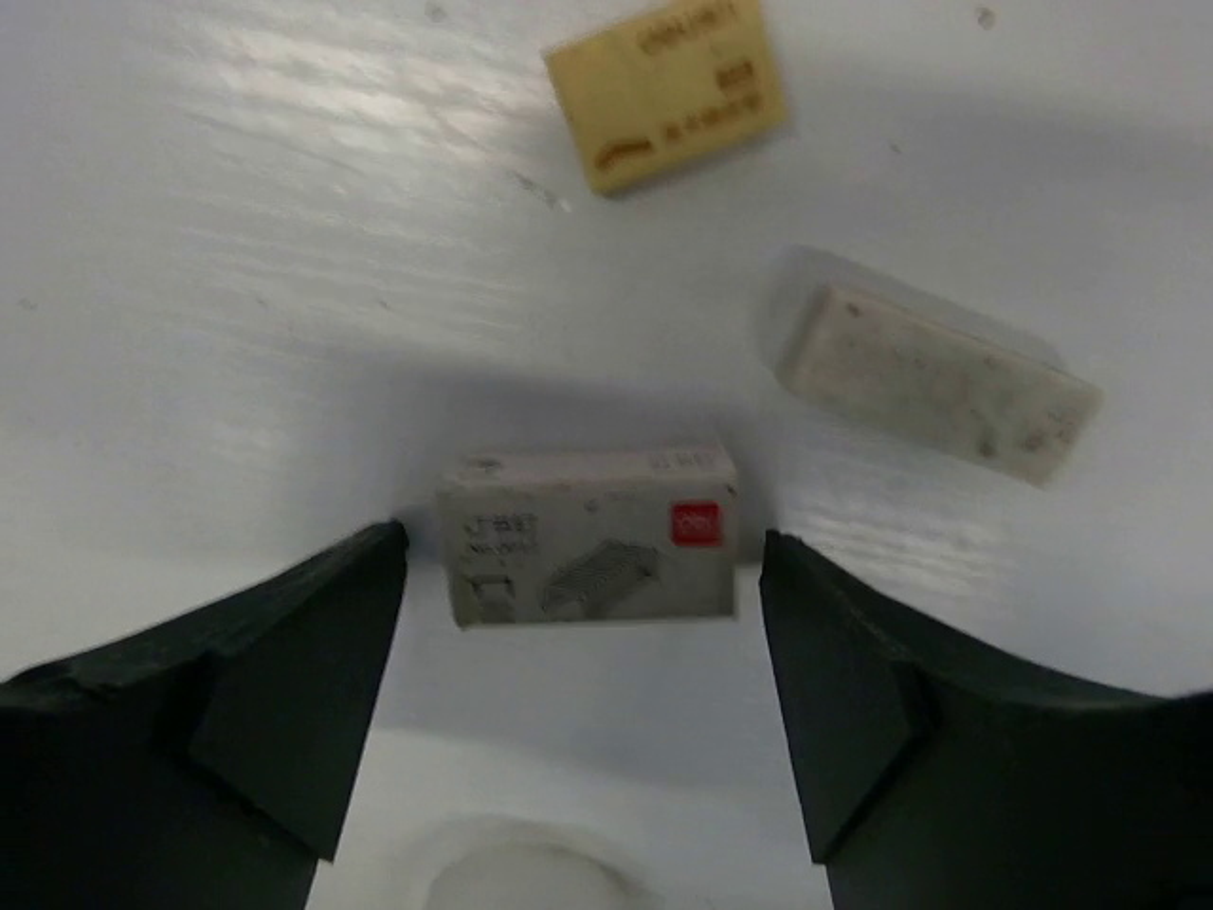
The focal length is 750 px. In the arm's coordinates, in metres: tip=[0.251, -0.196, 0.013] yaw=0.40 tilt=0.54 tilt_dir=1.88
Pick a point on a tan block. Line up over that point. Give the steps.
Tan block: at (664, 91)
Spot straight below the gripper: (576, 545)
Gap right in the image ~ 0.014 m
Gap up in the image ~ 0.081 m
Image right, in the arm's axes = (cos(yaw), sin(yaw)) = (cos(0.40), sin(0.40)) = (0.921, 0.389)
Image up, in the arm's axes = (-sin(yaw), cos(yaw)) = (-0.389, 0.921)
Move = gap right * image right + gap up * image up = 0.014 * (0.921, 0.389) + 0.081 * (-0.389, 0.921) = (-0.019, 0.080) m
Target = tip + move = (0.251, -0.196) + (-0.019, 0.080) = (0.232, -0.116) m
Distance to move = sqrt((-0.019)**2 + 0.080**2) = 0.082 m
Lined up before moving (within 0.02 m)? 0.082 >= 0.02, so no
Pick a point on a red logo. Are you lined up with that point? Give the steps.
Red logo: at (696, 524)
Spot straight below the gripper: (576, 545)
Gap right in the image ~ 0.021 m
Gap up in the image ~ 0.012 m
Image right, in the arm's axes = (cos(yaw), sin(yaw)) = (cos(0.40), sin(0.40)) = (0.921, 0.389)
Image up, in the arm's axes = (-sin(yaw), cos(yaw)) = (-0.389, 0.921)
Move = gap right * image right + gap up * image up = 0.021 * (0.921, 0.389) + 0.012 * (-0.389, 0.921) = (0.015, 0.019) m
Target = tip + move = (0.251, -0.196) + (0.015, 0.019) = (0.266, -0.177) m
Distance to move = sqrt(0.015**2 + 0.019**2) = 0.024 m
Lined up (within 0.02 m)? 0.024 >= 0.02, so no
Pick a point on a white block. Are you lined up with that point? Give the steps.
White block: at (933, 370)
Spot straight below the gripper: (576, 545)
Gap right in the image ~ 0.063 m
Gap up in the image ~ 0.038 m
Image right, in the arm's axes = (cos(yaw), sin(yaw)) = (cos(0.40), sin(0.40)) = (0.921, 0.389)
Image up, in the arm's axes = (-sin(yaw), cos(yaw)) = (-0.389, 0.921)
Move = gap right * image right + gap up * image up = 0.063 * (0.921, 0.389) + 0.038 * (-0.389, 0.921) = (0.043, 0.060) m
Target = tip + move = (0.251, -0.196) + (0.043, 0.060) = (0.294, -0.136) m
Distance to move = sqrt(0.043**2 + 0.060**2) = 0.074 m
Lined up (within 0.02 m)? 0.074 >= 0.02, so no
